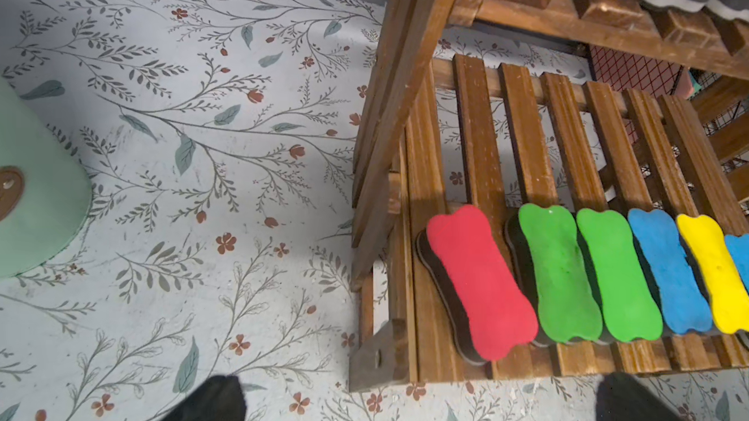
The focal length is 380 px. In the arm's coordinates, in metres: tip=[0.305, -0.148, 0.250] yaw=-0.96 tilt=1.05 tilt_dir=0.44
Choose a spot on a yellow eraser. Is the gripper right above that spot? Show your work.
Yellow eraser: pixel (736, 315)
Going straight down, the gripper lands at: (329, 416)
Error right in the picture ≈ 0.219 m
Error up in the picture ≈ 0.046 m
Picture right, in the arm's axes = (cos(yaw), sin(yaw)) = (cos(-0.96), sin(-0.96)) = (0.574, -0.819)
Picture up, in the arm's axes = (-sin(yaw), cos(yaw)) = (0.819, 0.574)
Move = error right × picture right + error up × picture up = 0.219 × (0.574, -0.819) + 0.046 × (0.819, 0.574) = (0.163, -0.153) m
New position = tip + move = (0.305, -0.148) + (0.163, -0.153) = (0.468, -0.301) m
Distance to move = √(0.163² + (-0.153)²) = 0.224 m
Lined up (within 0.02 m)? 0.224 ≥ 0.02, so no
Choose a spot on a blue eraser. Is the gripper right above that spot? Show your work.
Blue eraser: pixel (687, 312)
Going straight down, the gripper lands at: (329, 416)
Error right in the picture ≈ 0.182 m
Error up in the picture ≈ 0.045 m
Picture right, in the arm's axes = (cos(yaw), sin(yaw)) = (cos(-0.96), sin(-0.96)) = (0.574, -0.819)
Picture up, in the arm's axes = (-sin(yaw), cos(yaw)) = (0.819, 0.574)
Move = error right × picture right + error up × picture up = 0.182 × (0.574, -0.819) + 0.045 × (0.819, 0.574) = (0.141, -0.123) m
New position = tip + move = (0.305, -0.148) + (0.141, -0.123) = (0.446, -0.271) m
Distance to move = √(0.141² + (-0.123)²) = 0.187 m
Lined up (within 0.02 m)? 0.187 ≥ 0.02, so no
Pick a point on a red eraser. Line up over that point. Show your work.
Red eraser: pixel (502, 320)
Going straight down, the gripper lands at: (329, 416)
Error right in the picture ≈ 0.063 m
Error up in the picture ≈ 0.034 m
Picture right, in the arm's axes = (cos(yaw), sin(yaw)) = (cos(-0.96), sin(-0.96)) = (0.574, -0.819)
Picture up, in the arm's axes = (-sin(yaw), cos(yaw)) = (0.819, 0.574)
Move = error right × picture right + error up × picture up = 0.063 × (0.574, -0.819) + 0.034 × (0.819, 0.574) = (0.064, -0.032) m
New position = tip + move = (0.305, -0.148) + (0.064, -0.032) = (0.369, -0.180) m
Distance to move = √(0.064² + (-0.032)²) = 0.072 m
Lined up before moving (within 0.02 m)? 0.072 ≥ 0.02, so no
